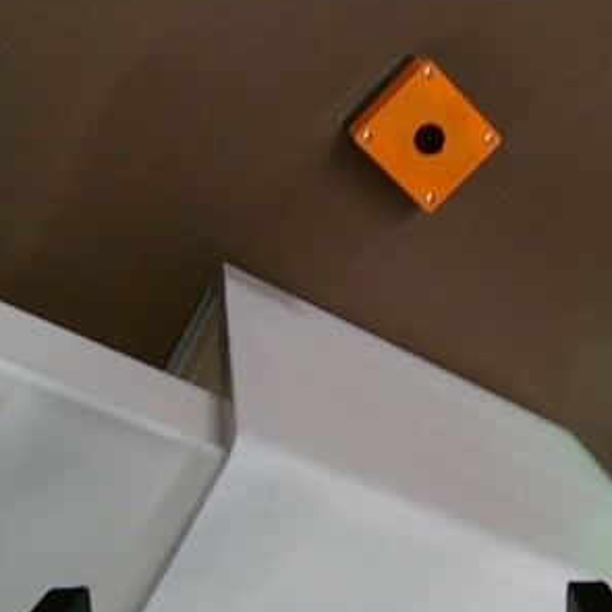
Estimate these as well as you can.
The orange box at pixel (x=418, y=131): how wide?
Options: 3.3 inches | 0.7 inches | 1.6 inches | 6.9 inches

3.3 inches

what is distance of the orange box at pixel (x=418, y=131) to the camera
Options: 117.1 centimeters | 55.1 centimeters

55.1 centimeters

